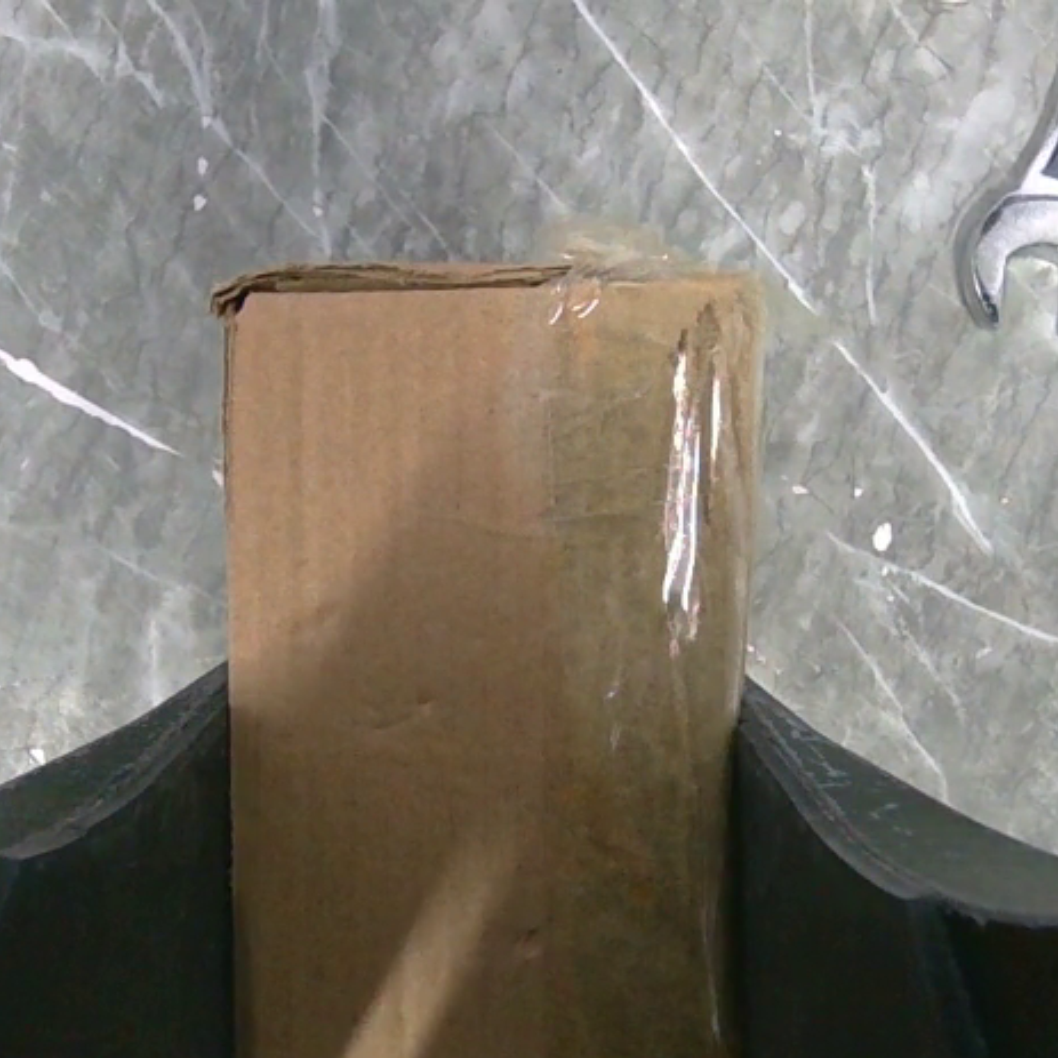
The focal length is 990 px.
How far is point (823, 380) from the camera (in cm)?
29.4
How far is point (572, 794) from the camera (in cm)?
11.5
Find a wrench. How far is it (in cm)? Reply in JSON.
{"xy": [1045, 218], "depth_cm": 28.9}
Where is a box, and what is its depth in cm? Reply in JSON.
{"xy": [492, 417], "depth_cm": 11.2}
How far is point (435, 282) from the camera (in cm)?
11.4
